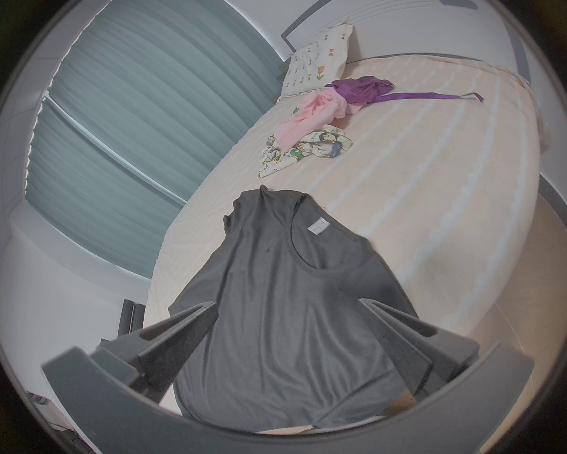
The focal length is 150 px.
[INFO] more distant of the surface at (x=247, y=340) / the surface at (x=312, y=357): surface at (x=247, y=340)
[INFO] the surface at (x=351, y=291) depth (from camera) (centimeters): 16.5
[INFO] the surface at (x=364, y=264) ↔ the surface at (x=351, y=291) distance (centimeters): 3.7
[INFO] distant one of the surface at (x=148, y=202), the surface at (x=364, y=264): surface at (x=148, y=202)
